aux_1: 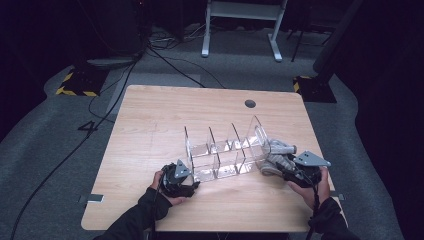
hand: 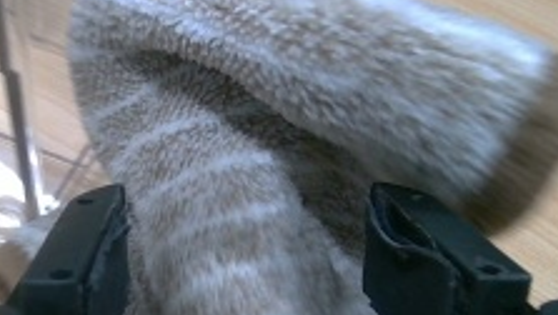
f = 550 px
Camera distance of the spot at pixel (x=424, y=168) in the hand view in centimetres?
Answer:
Approx. 8.9 centimetres.
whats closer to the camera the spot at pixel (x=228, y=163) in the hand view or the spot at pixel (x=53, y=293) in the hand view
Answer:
The spot at pixel (x=53, y=293) in the hand view.
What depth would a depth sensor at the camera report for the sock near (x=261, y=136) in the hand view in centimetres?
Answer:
Approx. 11.3 centimetres.
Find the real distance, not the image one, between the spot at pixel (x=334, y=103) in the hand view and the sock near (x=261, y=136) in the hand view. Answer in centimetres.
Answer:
Approx. 1.7 centimetres.
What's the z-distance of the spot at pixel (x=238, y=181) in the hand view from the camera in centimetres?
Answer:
Approx. 10.8 centimetres.
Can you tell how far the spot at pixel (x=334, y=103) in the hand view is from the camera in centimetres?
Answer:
Approx. 10.4 centimetres.
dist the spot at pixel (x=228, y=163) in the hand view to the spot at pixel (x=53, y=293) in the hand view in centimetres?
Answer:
Approx. 5.1 centimetres.
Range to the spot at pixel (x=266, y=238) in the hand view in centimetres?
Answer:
Approx. 10.4 centimetres.
